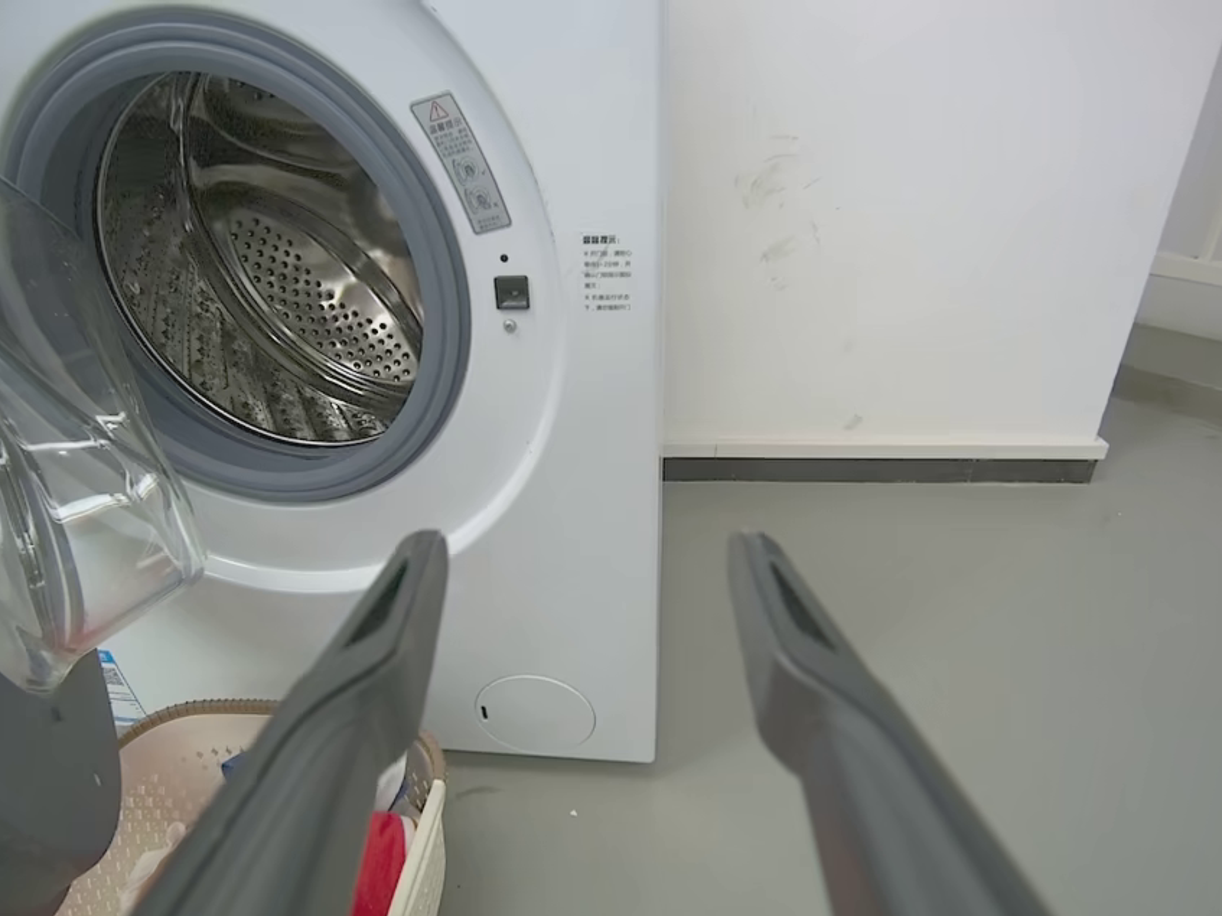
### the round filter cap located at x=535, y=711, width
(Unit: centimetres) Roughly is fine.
I'd say 11 cm.

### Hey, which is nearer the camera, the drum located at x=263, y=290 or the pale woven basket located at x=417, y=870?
The pale woven basket sits closer.

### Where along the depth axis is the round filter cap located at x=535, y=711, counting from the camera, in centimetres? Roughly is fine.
Depth: 67 cm.

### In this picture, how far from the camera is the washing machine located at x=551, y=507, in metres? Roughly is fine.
The depth is 0.54 m.

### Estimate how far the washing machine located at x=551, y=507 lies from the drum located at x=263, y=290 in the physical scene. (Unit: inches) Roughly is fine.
My estimate is 23 in.

